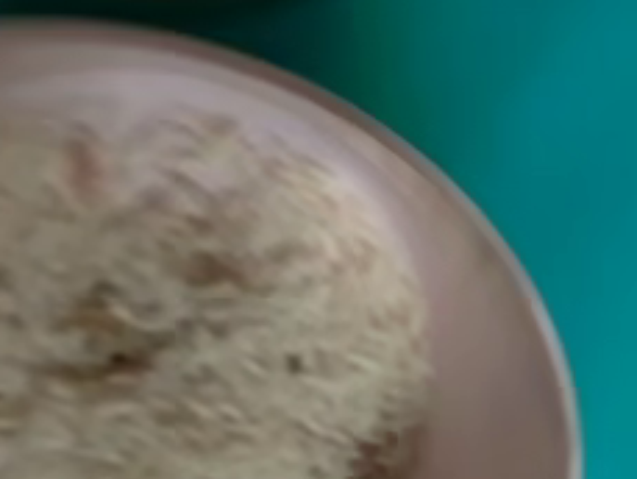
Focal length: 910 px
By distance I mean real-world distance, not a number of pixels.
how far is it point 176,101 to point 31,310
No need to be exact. It comes to 4 centimeters.
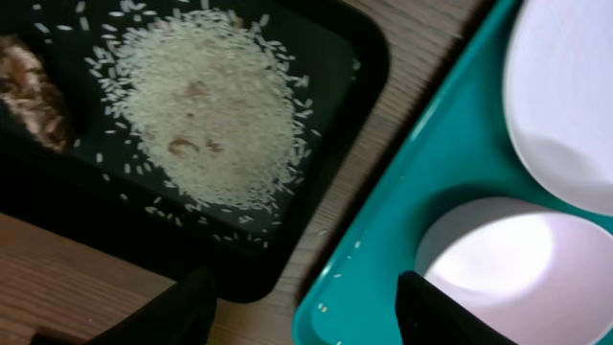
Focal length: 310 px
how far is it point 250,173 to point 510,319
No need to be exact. It comes to 21 centimeters.
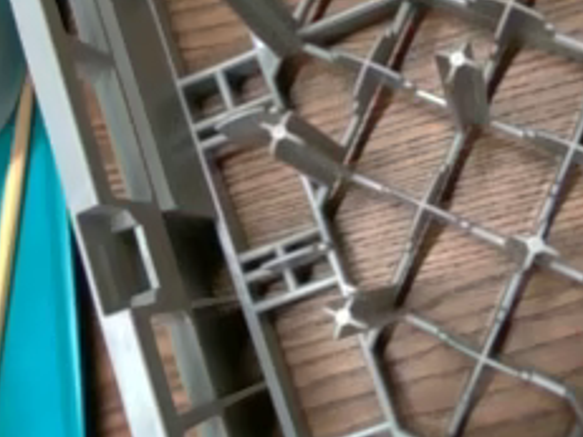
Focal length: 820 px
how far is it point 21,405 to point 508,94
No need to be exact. It comes to 22 centimeters.
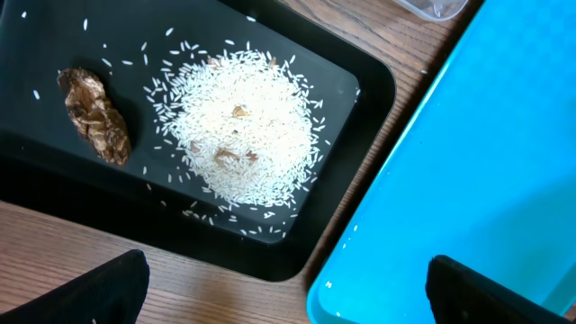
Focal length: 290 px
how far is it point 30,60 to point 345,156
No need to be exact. It comes to 23 centimeters.
